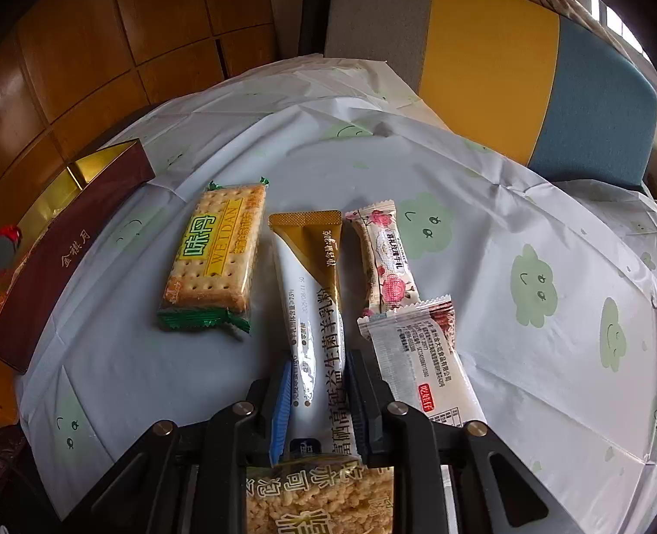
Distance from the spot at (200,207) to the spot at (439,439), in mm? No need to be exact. about 182 millimeters
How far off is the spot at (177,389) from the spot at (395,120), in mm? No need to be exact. about 320 millimeters
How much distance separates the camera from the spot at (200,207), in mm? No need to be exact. about 163 millimeters
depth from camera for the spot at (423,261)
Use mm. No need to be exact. about 156 millimeters
